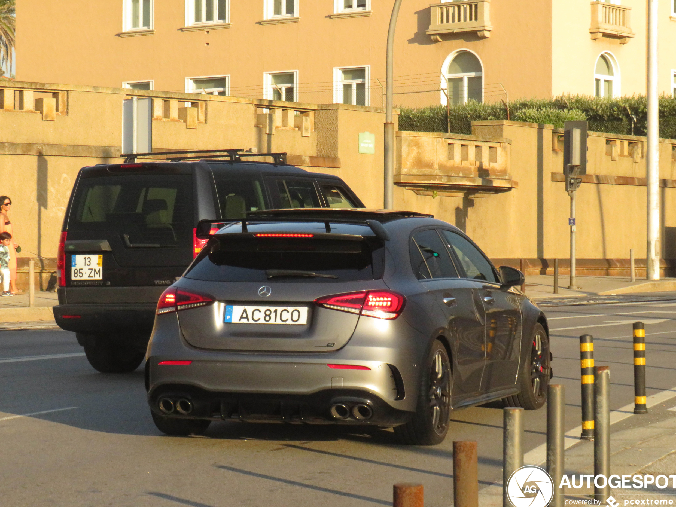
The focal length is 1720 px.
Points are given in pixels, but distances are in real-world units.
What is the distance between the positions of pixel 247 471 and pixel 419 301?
1624 mm

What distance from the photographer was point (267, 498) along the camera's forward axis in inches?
355

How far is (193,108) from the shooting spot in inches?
1524

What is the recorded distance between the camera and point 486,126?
4987 centimetres

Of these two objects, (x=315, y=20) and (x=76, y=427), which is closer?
(x=76, y=427)

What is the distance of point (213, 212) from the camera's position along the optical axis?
626 inches

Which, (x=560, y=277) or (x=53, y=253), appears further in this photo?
(x=560, y=277)

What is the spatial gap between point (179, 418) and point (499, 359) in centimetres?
269

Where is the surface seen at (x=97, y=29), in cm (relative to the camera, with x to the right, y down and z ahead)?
(-975, -911, 6975)

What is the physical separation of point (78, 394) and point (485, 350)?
167 inches

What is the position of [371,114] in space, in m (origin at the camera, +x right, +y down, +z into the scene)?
(0.87, -3.55, 43.97)

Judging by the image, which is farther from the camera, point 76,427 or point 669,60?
point 669,60

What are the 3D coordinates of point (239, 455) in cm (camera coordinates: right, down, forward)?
(-62, 127, 1081)

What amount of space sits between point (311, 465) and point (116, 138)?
27.6 m

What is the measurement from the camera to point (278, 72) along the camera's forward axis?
6618 centimetres

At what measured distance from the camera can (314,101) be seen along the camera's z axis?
6529 centimetres

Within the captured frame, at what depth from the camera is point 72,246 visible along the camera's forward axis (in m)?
16.3

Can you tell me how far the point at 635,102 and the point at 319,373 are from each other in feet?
164

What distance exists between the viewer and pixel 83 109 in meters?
36.5

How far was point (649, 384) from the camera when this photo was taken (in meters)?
16.7

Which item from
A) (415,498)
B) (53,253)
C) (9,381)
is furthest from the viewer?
(53,253)

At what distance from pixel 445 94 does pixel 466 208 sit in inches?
485

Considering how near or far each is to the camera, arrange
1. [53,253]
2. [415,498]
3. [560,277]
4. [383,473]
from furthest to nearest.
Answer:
[560,277] → [53,253] → [383,473] → [415,498]
